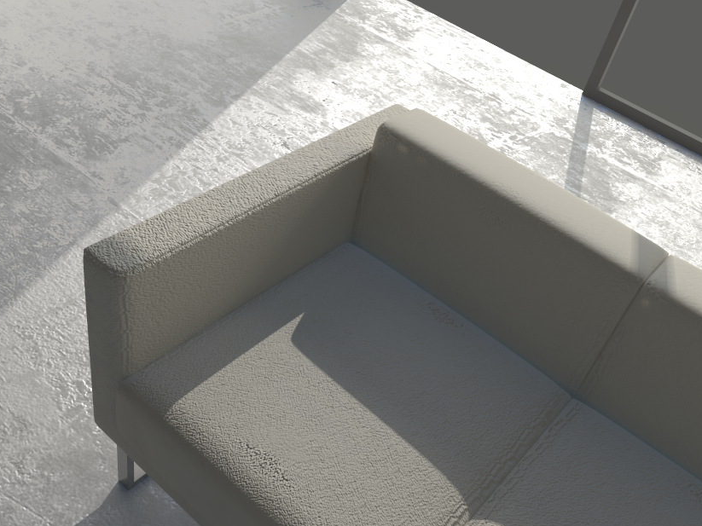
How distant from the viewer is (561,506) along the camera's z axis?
1204mm

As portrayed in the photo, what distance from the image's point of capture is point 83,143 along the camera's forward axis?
232 cm

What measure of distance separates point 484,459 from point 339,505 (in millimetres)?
271

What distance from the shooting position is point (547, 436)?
4.34 feet

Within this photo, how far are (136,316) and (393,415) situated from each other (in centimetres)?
45

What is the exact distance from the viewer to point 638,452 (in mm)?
1323

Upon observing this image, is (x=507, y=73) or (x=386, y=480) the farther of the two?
(x=507, y=73)

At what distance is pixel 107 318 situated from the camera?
118 centimetres

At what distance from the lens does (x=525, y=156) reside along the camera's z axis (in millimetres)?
2766

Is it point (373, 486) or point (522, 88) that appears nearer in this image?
point (373, 486)

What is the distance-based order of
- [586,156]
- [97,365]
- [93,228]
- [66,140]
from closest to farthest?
[97,365] → [93,228] → [66,140] → [586,156]

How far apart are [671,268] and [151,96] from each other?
1886mm

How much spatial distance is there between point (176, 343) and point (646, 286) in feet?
2.63

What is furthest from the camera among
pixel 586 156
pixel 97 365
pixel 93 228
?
pixel 586 156

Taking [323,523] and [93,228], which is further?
[93,228]

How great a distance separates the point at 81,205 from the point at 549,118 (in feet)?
6.03

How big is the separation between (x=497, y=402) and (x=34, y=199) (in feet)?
4.66

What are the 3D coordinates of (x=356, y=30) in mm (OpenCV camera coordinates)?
(22, -1004, 3295)

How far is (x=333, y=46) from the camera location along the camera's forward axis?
3138 mm

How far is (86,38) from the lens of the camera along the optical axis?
2.81 meters

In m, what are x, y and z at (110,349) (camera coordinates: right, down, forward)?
(-0.39, 0.14, 1.22)

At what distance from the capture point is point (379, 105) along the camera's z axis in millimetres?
2844

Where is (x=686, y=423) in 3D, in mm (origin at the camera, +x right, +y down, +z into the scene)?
(571, 273, 1277)
